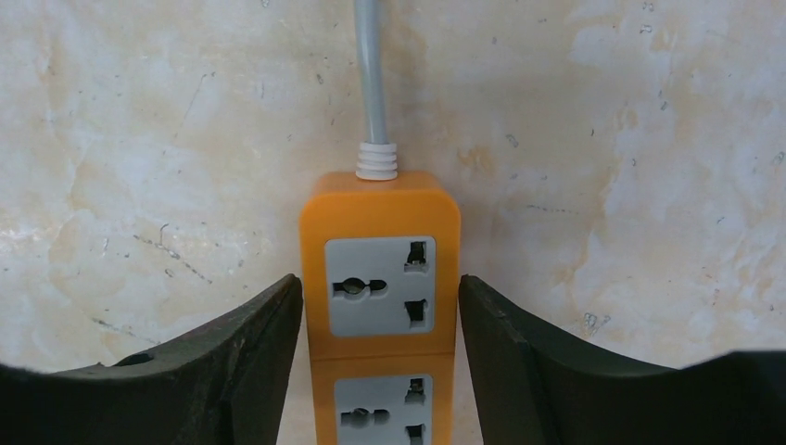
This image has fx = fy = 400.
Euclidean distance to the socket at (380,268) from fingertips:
27 mm
